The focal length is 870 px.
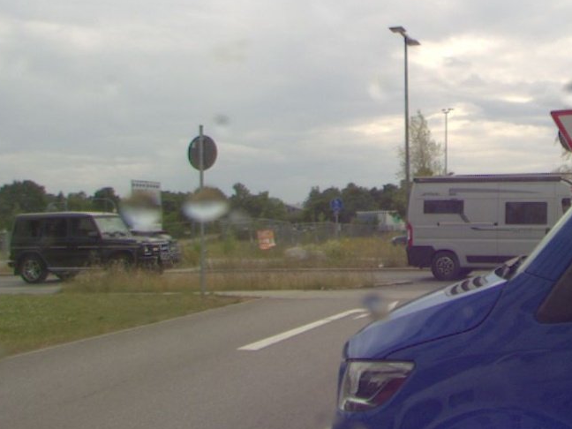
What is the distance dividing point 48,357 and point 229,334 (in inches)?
86.7

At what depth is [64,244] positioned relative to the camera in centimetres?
2634

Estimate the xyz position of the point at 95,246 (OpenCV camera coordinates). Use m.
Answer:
(-5.22, 0.89, 25.89)

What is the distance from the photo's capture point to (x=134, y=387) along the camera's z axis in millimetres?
7996

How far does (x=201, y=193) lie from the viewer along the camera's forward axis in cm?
1554

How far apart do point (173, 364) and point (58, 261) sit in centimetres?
1798

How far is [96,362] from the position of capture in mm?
9328

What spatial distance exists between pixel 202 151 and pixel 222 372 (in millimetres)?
7521

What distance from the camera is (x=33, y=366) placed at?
936 centimetres

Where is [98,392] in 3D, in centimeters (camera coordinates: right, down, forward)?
(-159, 150, 792)

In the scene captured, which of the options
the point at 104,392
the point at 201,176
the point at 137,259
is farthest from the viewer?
the point at 137,259

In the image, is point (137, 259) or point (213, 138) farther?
point (137, 259)

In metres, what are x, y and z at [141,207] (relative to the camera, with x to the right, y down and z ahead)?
(-5.80, -0.23, 37.62)

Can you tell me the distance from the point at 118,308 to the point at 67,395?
6.31 m

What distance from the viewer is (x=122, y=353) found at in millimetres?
9824

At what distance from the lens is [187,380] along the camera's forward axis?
8278 mm

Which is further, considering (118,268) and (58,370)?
(118,268)

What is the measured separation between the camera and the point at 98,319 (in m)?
13.0

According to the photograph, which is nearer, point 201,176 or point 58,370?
point 58,370

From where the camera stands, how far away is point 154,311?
14.1 m

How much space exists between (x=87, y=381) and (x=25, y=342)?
264 cm

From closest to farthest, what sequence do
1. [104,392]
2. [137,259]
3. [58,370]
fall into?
[104,392] < [58,370] < [137,259]

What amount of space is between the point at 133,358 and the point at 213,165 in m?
6.51
